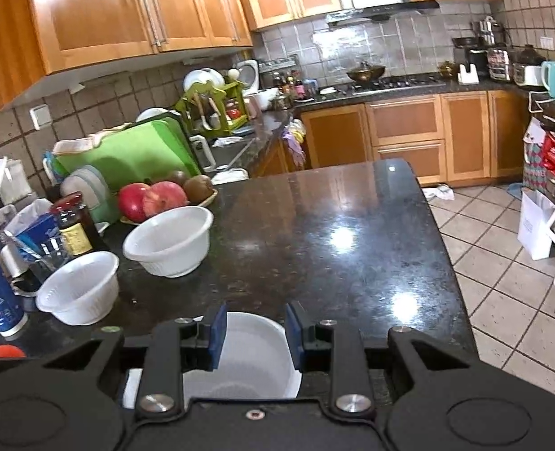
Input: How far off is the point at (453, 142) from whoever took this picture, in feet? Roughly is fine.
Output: 8
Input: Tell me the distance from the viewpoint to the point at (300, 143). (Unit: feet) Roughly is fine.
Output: 8
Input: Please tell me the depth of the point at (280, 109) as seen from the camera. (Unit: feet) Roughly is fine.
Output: 8
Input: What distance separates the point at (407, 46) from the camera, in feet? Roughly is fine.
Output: 9
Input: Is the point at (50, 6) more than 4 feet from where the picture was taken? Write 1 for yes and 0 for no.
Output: 0
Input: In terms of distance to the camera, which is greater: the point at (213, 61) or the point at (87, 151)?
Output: point at (213, 61)
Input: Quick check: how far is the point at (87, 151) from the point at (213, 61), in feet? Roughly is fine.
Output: 7
